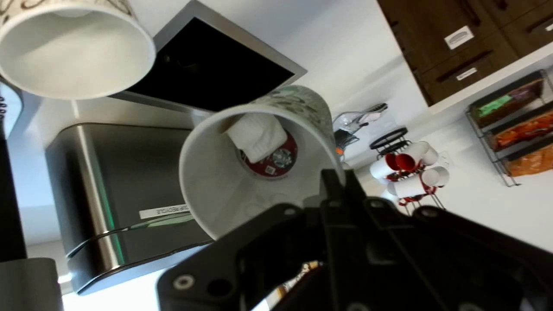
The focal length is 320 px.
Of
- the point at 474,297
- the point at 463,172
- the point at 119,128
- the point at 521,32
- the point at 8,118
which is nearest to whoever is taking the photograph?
the point at 474,297

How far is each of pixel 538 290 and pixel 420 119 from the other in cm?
141.5

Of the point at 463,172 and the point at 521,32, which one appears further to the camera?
the point at 463,172

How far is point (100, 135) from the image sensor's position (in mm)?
465

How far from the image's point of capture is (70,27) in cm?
24.5

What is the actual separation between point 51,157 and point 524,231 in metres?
1.923

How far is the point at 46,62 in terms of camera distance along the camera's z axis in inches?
9.04

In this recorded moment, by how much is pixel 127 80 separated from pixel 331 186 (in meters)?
0.184

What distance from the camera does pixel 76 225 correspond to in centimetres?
42.6

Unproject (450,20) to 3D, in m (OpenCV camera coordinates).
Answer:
(0.740, -0.589, 1.365)

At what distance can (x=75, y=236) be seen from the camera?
16.70 inches

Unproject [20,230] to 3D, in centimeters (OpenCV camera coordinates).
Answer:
(-26.9, 7.7, 33.1)

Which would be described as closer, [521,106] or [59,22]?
[59,22]

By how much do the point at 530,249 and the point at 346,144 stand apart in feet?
3.070

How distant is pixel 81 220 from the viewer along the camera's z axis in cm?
42.4

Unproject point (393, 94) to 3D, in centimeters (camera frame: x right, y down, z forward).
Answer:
(32.9, -17.9, 90.8)

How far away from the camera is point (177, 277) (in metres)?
0.086

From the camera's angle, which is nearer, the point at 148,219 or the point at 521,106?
the point at 148,219

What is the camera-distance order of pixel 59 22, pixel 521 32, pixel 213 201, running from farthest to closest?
pixel 521 32 → pixel 59 22 → pixel 213 201

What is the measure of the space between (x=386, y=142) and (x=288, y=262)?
4.482ft

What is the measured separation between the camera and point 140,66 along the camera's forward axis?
0.233 meters

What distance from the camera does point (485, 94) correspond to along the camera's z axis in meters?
1.422

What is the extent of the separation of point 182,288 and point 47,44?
241 millimetres
